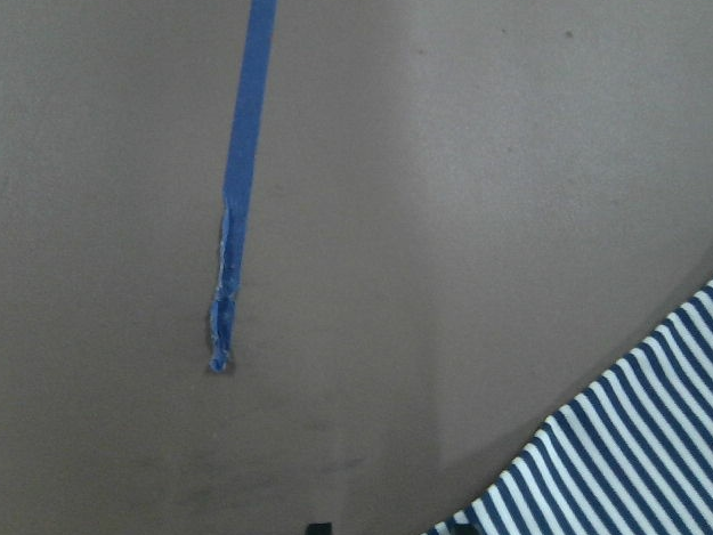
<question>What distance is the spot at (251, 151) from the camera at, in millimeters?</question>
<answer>192 mm</answer>
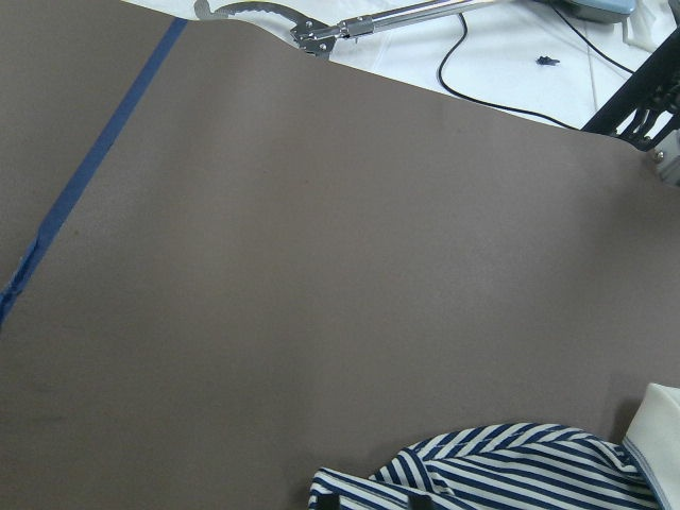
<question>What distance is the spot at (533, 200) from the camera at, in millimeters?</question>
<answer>333 mm</answer>
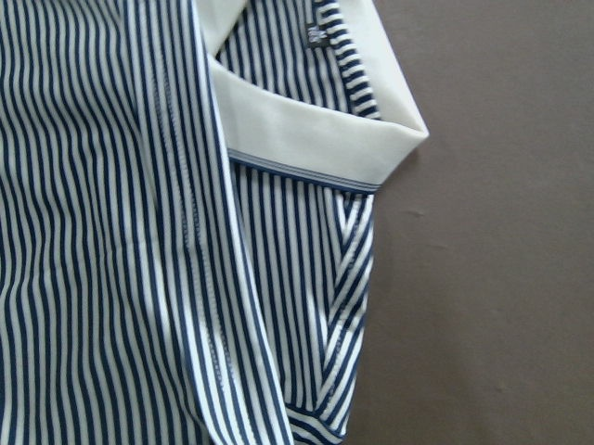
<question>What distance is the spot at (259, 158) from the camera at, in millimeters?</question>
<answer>223 mm</answer>
